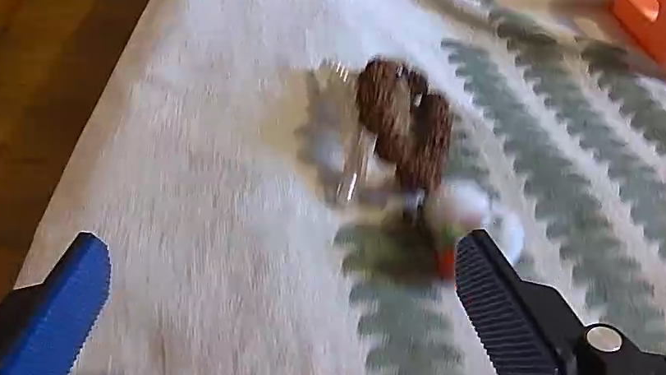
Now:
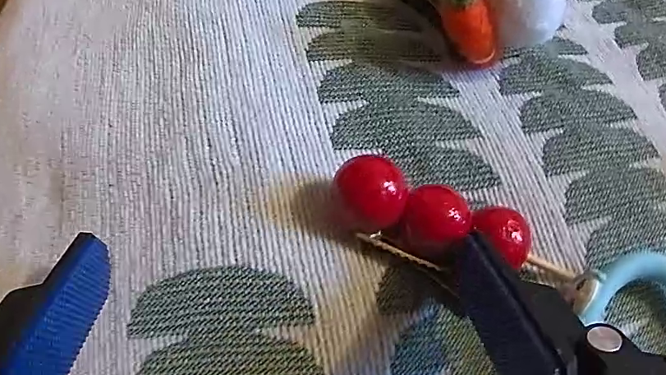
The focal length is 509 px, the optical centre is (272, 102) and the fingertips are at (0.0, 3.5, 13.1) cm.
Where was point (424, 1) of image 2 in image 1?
[425, 232]
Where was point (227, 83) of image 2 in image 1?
[288, 293]
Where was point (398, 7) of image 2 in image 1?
[406, 230]
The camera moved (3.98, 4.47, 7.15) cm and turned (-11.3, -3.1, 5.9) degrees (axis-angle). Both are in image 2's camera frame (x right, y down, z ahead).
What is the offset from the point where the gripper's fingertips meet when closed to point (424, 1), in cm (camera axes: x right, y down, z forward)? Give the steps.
Same point in image 1: (425, 232)
Lens distortion: too large to triangulate
Depth ≈ 17.3 cm
Right of the camera ≈ 5.4 cm
Down from the camera ≈ -3.6 cm
Offset = (right, down, depth) − fingertips = (5.4, -3.6, 17.3) − (0.0, 3.5, 13.1) = (5.4, -7.1, 4.2) cm
Between the fingers? no
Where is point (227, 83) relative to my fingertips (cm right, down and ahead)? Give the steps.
Same point in image 1: (288, 293)
Lens distortion: small
Corrected for the turn = (288, 293) rotated by (11.3, 3.1, -5.9) degrees = (328, 182)
Parallax in x = 328 − 227 = 101 px
Pixels from centre = 328 − 272 = 56 px
Depth = (focal length × move right − pixels from centre × move ahead) ÷ parallax = (509 × 3.98 − 56 × 7.15) ÷ 101 = (2025.82 − 400.4) ÷ 101 = 1625.42 ÷ 101 = 16.1 cm
Right of the camera = (x − centre x) × depth ÷ focal length = (227 − 272) × 16.1 ÷ 509 = -1.4 cm
Down from the camera = (y − centre y) × depth ÷ focal length = (83 − 102) × 16.1 ÷ 509 = -0.6 cm
Offset = (right, down, depth) − fingertips = (-1.4, -0.6, 16.1) − (0.0, 3.5, 13.1) = (-1.4, -4.1, 3.0) cm
Between the fingers? no
